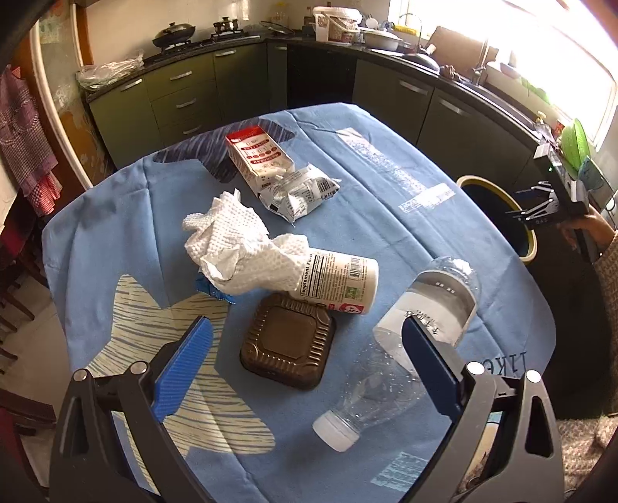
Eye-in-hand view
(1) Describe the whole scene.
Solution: A table covered with a blue cloth stands in a kitchen, holding a clear plastic bottle, a white labelled container, a crumpled paper towel, a brown plastic tray and some packaging. Behind it are green cabinets, a dark counter with a stove and a sink by a bright window. Black gripper fingers with blue pads reach in from the bottom, and a person's hand holds another dark device at the right.
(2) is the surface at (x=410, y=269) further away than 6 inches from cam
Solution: yep
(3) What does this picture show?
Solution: A gripper is held over a kitchen table scattered with empty packaging and other litter on a blue tablecloth.
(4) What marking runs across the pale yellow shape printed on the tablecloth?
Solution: Thin, dark wavy lines
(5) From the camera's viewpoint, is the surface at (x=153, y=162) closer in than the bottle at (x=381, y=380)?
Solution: nope
